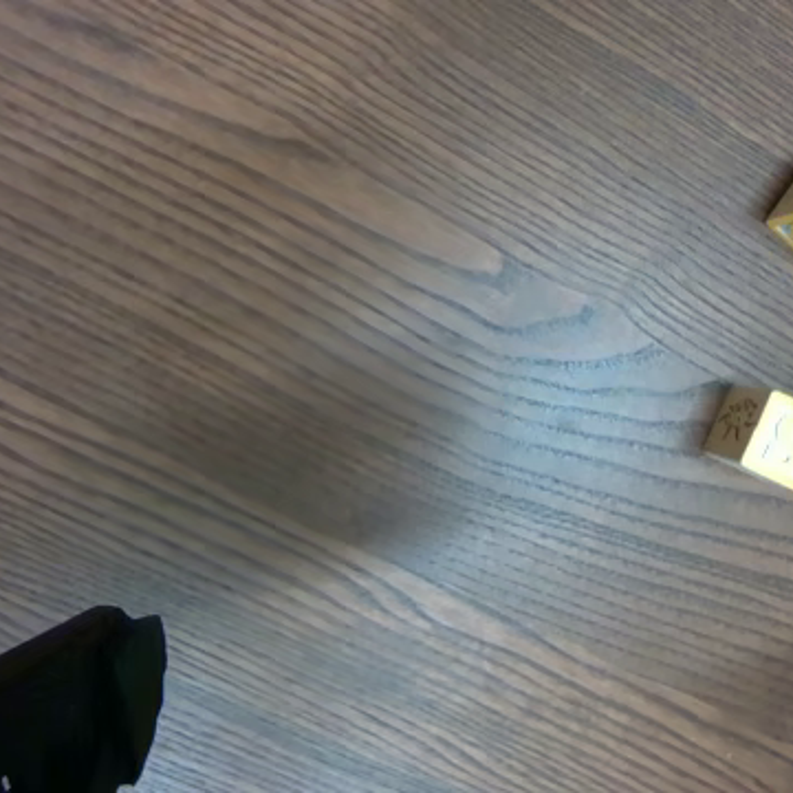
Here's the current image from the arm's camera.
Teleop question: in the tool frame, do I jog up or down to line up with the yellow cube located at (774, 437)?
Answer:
down
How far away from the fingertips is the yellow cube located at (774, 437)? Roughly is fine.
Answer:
8 inches
